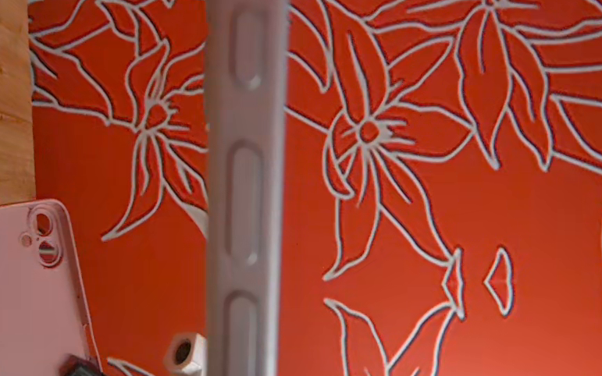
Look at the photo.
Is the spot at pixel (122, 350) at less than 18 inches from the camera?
No.
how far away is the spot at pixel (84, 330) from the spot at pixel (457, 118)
About 23.4 inches.
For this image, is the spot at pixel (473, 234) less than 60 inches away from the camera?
Yes.
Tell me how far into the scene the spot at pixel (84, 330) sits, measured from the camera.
About 13.7 inches.
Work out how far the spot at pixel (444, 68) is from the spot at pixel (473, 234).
About 8.6 inches.
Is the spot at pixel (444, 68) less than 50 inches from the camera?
Yes.
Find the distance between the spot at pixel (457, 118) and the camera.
About 30.9 inches.
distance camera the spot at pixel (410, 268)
About 29.9 inches.
